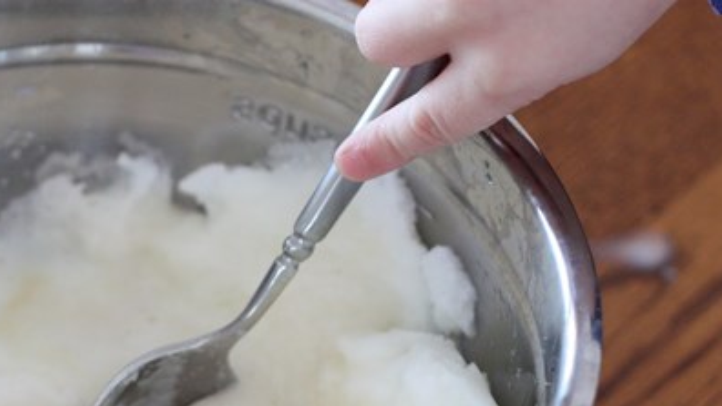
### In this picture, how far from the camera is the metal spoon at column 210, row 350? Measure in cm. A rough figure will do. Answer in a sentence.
From where the picture was taken, the metal spoon at column 210, row 350 is about 57 centimeters away.

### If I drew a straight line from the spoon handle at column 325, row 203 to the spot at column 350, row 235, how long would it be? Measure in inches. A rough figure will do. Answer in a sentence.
A string stretched from the spoon handle at column 325, row 203 to the spot at column 350, row 235 would measure 2 inches.

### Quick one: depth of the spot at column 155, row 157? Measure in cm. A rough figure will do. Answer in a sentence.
From the viewpoint of this photo, the spot at column 155, row 157 is 60 centimeters away.

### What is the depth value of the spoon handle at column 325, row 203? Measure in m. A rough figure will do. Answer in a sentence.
The distance from the camera to the spoon handle at column 325, row 203 is 0.53 meters.

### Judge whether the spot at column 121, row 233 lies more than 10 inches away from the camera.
yes

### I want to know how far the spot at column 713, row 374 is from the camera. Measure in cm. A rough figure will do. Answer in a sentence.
The z-distance from the camera to the spot at column 713, row 374 is 59 centimeters.

